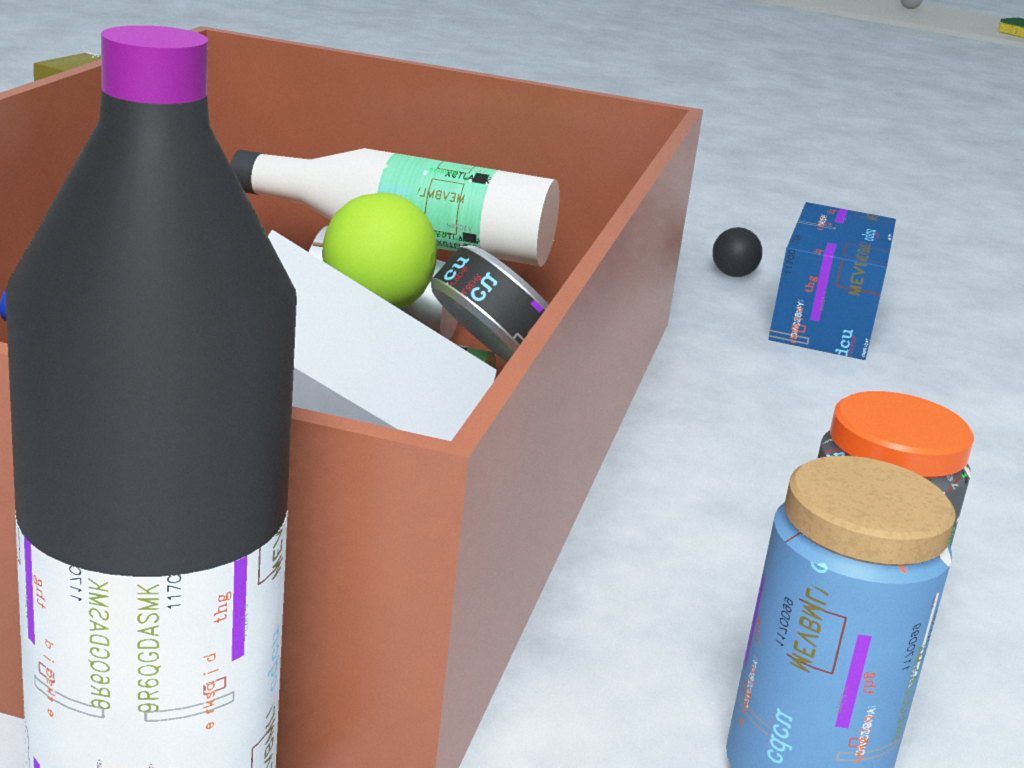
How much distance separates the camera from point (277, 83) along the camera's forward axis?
1.097 m

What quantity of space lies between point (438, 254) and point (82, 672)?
0.700 meters

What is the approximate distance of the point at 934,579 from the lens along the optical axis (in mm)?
548

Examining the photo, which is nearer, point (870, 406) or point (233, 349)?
point (233, 349)

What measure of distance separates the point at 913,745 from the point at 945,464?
0.131 meters

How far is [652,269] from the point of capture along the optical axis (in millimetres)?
921

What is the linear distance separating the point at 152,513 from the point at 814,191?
1.178 metres

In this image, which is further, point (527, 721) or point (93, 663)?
point (527, 721)

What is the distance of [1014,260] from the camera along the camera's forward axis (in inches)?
52.99

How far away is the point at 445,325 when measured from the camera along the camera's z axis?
0.966 meters

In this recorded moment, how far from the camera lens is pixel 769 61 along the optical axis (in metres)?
2.130

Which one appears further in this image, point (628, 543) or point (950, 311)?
point (950, 311)

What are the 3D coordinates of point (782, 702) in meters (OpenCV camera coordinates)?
(0.111, 0.130, 0.576)

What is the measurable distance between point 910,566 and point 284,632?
244 mm

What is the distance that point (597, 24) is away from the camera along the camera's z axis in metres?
2.260

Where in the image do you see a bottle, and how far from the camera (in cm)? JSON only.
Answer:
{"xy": [151, 437], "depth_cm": 41.3}

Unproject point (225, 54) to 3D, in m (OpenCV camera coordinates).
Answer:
(-0.224, -0.257, 1.099)

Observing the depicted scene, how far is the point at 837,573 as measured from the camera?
21.37 inches
